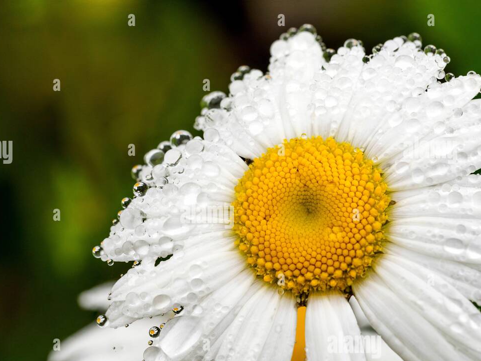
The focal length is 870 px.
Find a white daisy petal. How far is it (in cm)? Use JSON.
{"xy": [177, 203], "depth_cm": 9.0}
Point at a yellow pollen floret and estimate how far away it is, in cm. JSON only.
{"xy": [310, 214], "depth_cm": 8.9}
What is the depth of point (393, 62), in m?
0.090
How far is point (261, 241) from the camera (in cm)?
8.8
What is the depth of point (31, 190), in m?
0.131
